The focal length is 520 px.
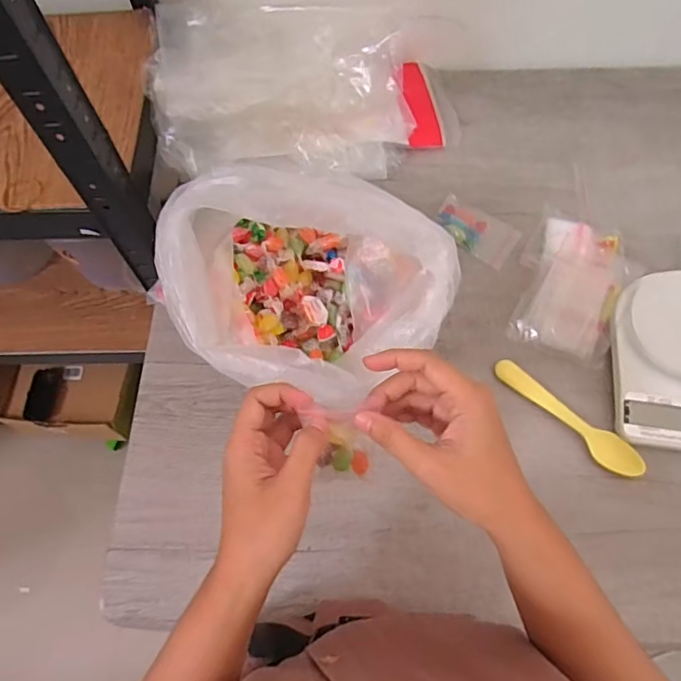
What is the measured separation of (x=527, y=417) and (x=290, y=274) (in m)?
0.27

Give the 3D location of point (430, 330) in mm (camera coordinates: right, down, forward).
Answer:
(71, -7, 413)

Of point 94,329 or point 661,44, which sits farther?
point 94,329

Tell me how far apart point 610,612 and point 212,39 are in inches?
24.25

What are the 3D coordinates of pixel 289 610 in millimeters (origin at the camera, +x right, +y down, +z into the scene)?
(-44, 231, 433)

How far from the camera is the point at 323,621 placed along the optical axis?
38.4 centimetres

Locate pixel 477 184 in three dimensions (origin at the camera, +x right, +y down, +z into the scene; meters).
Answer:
(0.169, -0.193, 0.648)

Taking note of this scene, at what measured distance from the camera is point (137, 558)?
1.496ft

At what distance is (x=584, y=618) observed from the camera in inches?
11.06

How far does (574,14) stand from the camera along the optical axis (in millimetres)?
678

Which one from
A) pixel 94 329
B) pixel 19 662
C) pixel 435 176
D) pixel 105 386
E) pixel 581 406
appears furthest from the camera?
pixel 19 662

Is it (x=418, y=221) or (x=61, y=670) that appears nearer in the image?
(x=418, y=221)

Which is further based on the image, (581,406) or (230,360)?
(581,406)

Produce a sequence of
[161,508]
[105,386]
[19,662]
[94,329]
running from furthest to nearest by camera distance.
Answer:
[19,662] → [105,386] → [94,329] → [161,508]

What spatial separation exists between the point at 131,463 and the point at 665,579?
19.16 inches

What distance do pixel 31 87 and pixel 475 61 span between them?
59.5 cm

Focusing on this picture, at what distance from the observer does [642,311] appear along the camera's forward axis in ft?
1.71

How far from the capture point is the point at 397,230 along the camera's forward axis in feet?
1.27

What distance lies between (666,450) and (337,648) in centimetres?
36.2

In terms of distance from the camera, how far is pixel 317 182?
1.317 ft

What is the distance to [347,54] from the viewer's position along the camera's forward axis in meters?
0.60

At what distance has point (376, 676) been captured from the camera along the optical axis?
0.835 ft

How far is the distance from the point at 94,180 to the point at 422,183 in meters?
0.37
